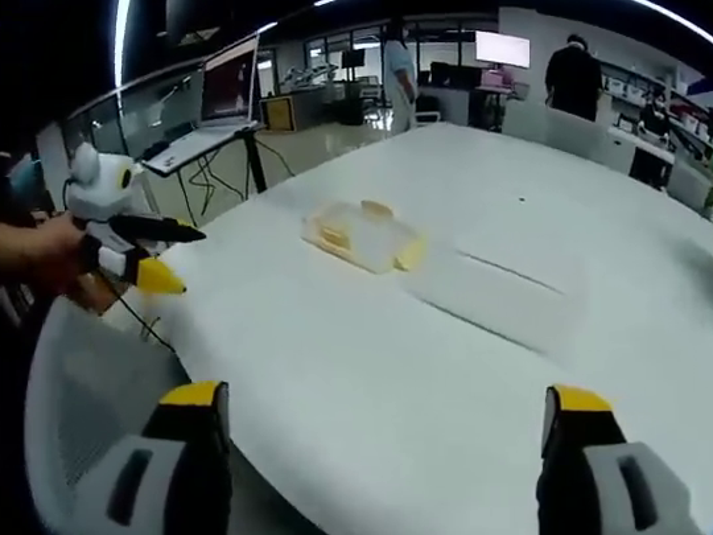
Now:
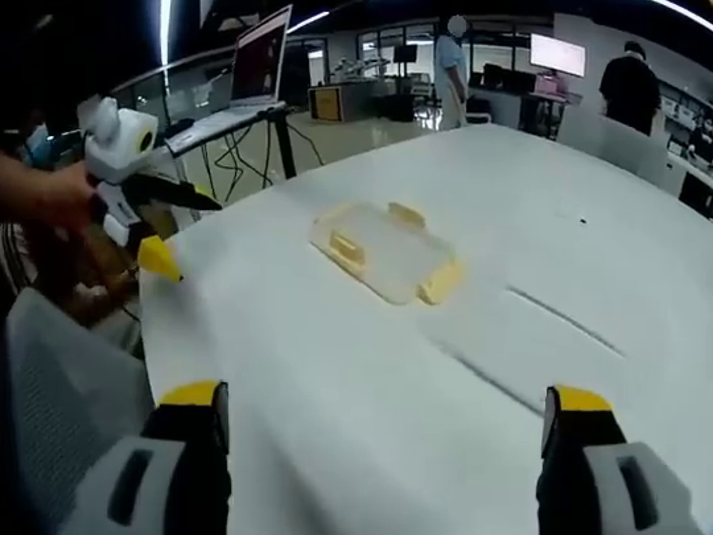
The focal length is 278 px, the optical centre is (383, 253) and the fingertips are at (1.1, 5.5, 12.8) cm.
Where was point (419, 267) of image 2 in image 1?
[392, 245]
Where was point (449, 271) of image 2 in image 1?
[416, 245]
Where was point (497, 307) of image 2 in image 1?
[456, 268]
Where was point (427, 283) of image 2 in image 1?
[400, 256]
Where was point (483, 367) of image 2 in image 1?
[453, 309]
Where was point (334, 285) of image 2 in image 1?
[325, 268]
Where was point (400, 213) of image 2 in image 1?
[372, 208]
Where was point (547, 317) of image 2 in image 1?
[498, 272]
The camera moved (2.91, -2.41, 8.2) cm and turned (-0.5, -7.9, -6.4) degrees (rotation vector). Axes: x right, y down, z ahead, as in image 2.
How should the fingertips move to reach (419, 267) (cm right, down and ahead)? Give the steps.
Same point in image 1: (392, 245)
Lens distortion: small
Corrected for the turn = (392, 245) rotated by (0.5, 7.9, 6.4) degrees = (432, 246)
Parallax in y = 246 - 267 = -21 px
Pixels from centre = 246 - 253 = -7 px
Depth = (focal length * move down - pixels from centre * move ahead) / parallax = (278 * (-2.41) - (-7) * 8.2) / (-21) = (-669.98 - (-57.4)) / (-21) = -612.58 / (-21) = 29.2 cm
Right of the camera = (x - centre x) * depth / focal length = (419 - 383) * 29.2 / 278 = 3.8 cm
Down from the camera = (y - centre y) * depth / focal length = (267 - 253) * 29.2 / 278 = 1.5 cm
From the fingertips = (right, down, depth) - fingertips = (3.8, 1.5, 29.2) - (1.1, 5.5, 12.8) = (2.7, -4.0, 16.4) cm
Is that point where the fingertips would close? no
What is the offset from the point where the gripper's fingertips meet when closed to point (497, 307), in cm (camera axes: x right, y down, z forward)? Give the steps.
Same point in image 1: (456, 268)
Lens distortion: too large to triangulate
Depth: about 25.6 cm
Right of the camera: about 11.3 cm
Down from the camera: about 5.3 cm
From the fingertips = (right, down, depth) - fingertips = (11.3, 5.3, 25.6) - (1.1, 5.5, 12.8) = (10.2, -0.2, 12.8) cm
Is that point where the fingertips would close? no
